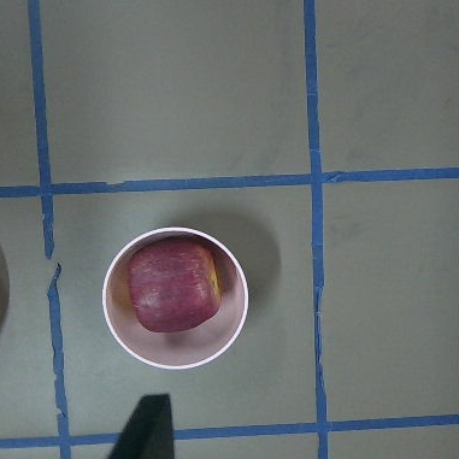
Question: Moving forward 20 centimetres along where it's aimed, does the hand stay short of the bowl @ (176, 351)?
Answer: Yes

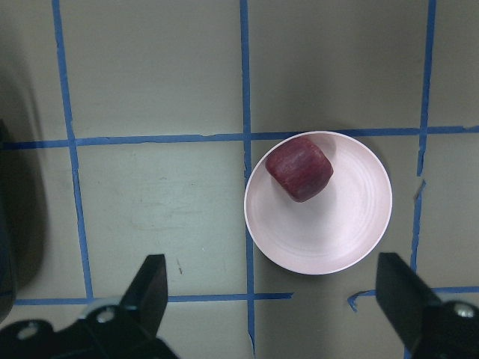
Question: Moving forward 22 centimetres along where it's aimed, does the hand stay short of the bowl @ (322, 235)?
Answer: Yes

